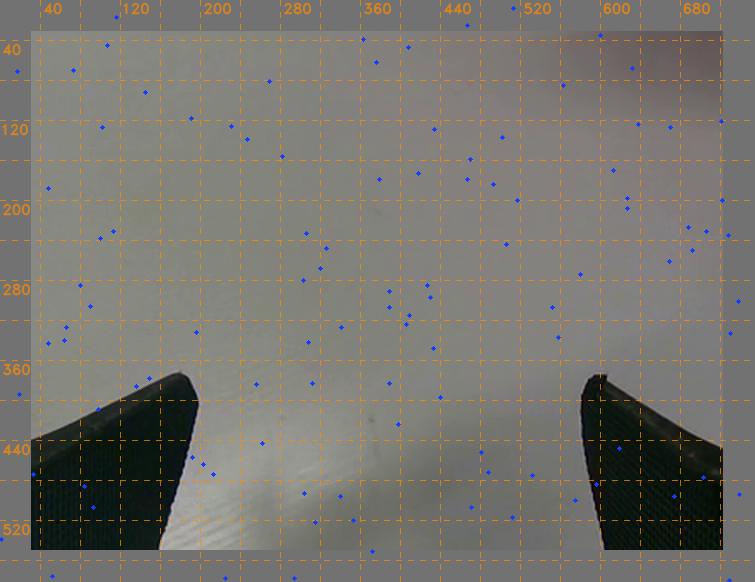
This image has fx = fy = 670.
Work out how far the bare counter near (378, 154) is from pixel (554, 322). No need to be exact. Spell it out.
six inches

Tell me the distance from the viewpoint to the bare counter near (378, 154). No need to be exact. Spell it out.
sixteen inches

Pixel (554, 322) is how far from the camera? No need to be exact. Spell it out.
fifteen inches

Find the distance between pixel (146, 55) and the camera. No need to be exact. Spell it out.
seventeen inches

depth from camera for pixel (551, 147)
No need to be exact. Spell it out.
seventeen inches

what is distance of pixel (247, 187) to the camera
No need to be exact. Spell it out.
sixteen inches

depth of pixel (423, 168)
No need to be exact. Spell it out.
sixteen inches

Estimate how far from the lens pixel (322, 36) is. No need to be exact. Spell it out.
seventeen inches

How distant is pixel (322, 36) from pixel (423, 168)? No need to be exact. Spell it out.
four inches

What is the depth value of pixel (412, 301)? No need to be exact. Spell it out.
fifteen inches

